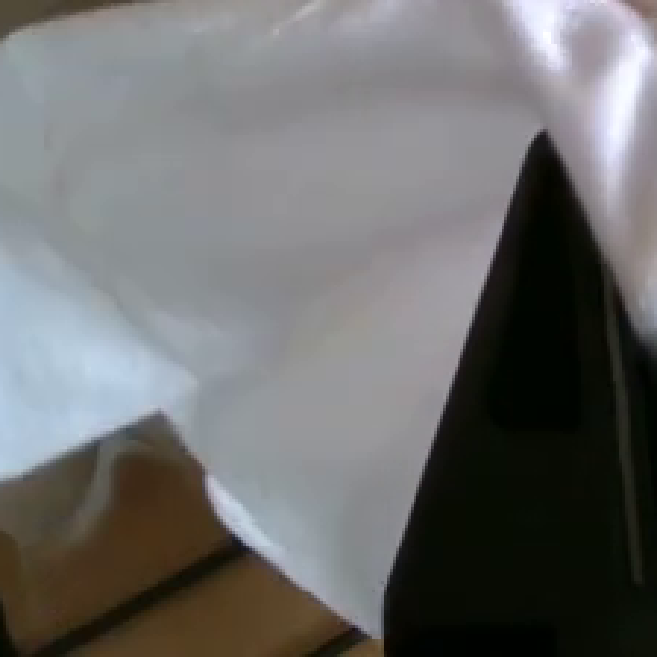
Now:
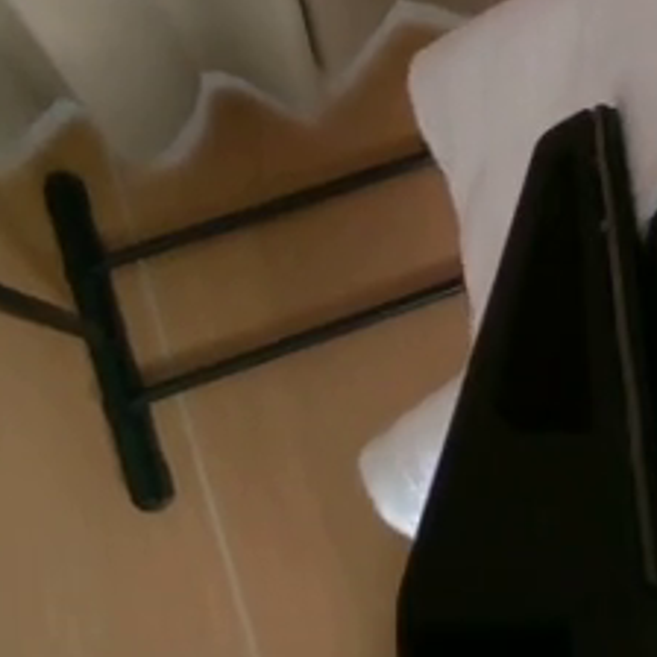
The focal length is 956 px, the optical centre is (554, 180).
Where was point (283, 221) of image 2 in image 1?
[195, 585]
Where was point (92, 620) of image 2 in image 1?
out of view
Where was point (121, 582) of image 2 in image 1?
out of view
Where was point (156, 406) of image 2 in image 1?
out of view
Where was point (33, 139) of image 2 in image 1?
out of view
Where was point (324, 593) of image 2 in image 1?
out of view
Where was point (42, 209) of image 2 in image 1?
out of view
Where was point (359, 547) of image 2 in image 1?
out of view
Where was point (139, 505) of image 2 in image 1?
out of view
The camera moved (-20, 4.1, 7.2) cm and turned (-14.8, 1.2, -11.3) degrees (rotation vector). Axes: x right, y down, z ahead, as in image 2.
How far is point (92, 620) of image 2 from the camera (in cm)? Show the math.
Match in image 1: out of view, so can't triangulate
Depth by eye ≈ 103.4 cm
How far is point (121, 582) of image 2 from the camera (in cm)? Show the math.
Match in image 1: out of view, so can't triangulate
Depth by eye ≈ 104.9 cm
